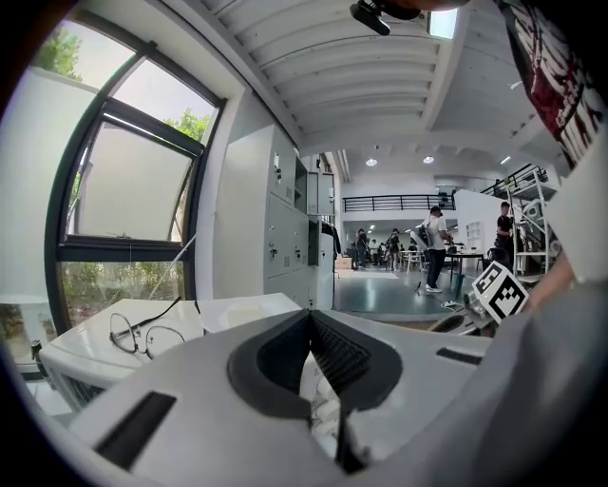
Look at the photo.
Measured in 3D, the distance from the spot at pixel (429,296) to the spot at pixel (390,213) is 3.47 m.
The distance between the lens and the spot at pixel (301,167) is 1.17 m.
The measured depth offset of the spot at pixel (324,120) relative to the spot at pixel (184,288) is 0.79 m.
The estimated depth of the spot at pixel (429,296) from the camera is 1.93 m.
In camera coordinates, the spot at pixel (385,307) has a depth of 1.79 m.
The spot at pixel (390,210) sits 4.68 m from the camera.
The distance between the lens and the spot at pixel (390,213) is 4.68 m.
